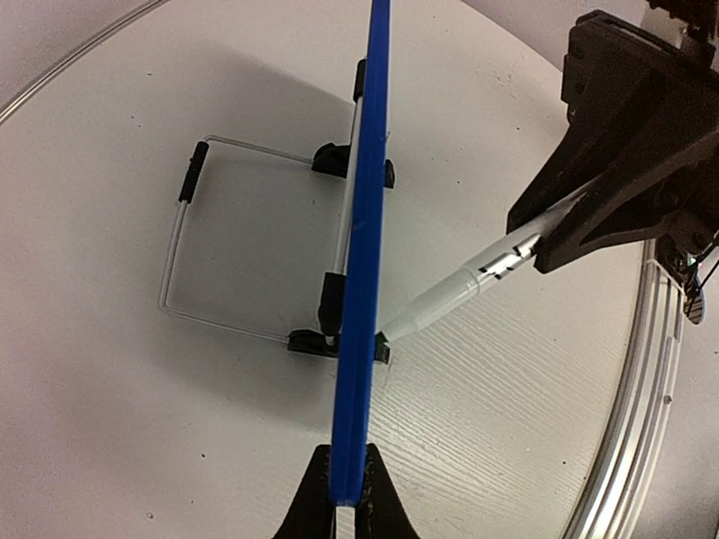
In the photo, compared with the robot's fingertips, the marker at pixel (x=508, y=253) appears higher.
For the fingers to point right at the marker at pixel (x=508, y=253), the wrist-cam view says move up.
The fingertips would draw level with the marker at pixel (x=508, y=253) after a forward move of 0.04 meters.
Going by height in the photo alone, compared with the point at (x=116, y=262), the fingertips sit lower.
